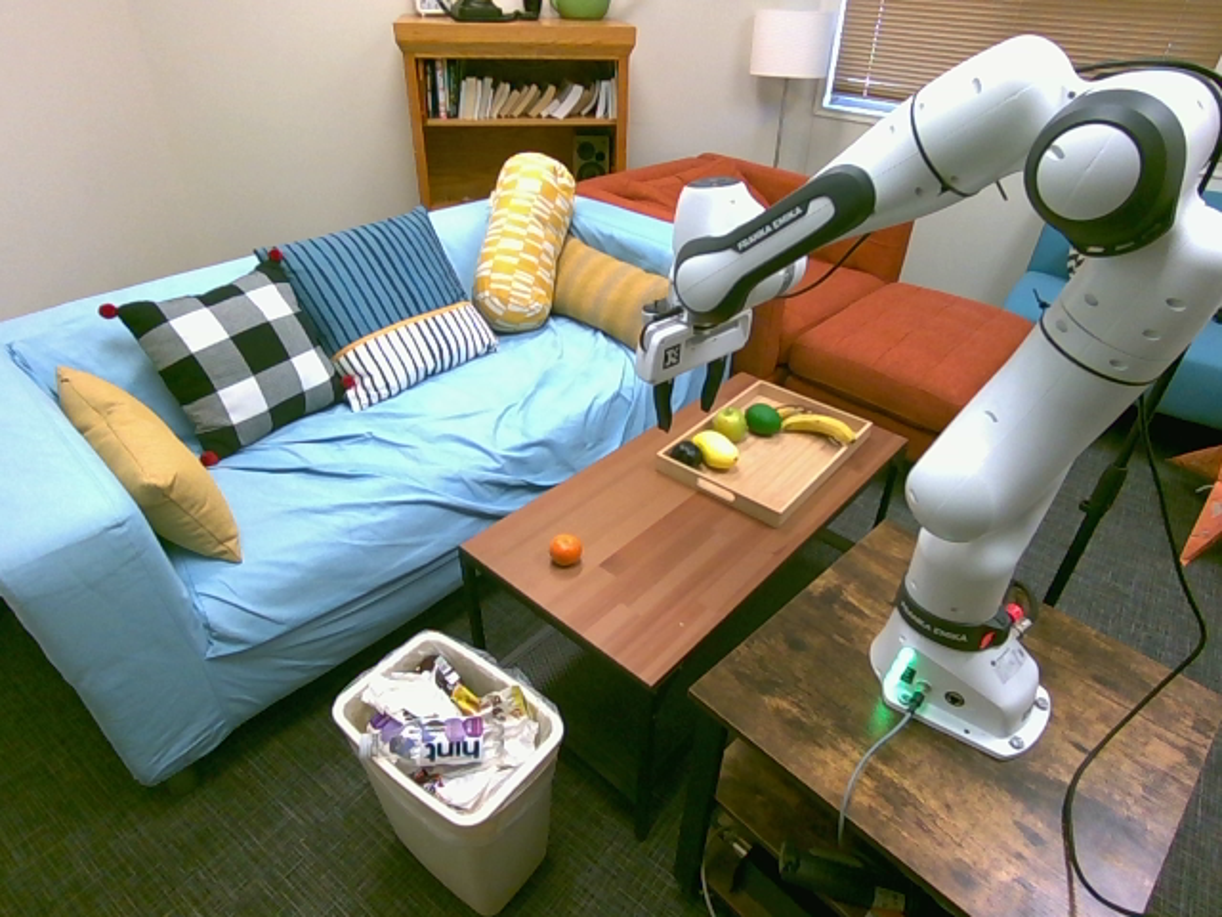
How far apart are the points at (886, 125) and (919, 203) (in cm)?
8.0
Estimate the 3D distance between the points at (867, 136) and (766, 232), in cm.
12.8
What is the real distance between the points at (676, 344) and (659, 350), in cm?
3.5
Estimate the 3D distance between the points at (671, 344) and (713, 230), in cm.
15.9
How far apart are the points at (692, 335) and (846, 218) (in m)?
0.325
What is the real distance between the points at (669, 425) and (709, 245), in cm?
32.5
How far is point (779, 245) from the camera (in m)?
0.788
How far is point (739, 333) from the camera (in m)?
1.102
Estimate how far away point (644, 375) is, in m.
1.021
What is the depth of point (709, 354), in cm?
107.7
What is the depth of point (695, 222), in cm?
93.5
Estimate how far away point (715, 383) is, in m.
1.132
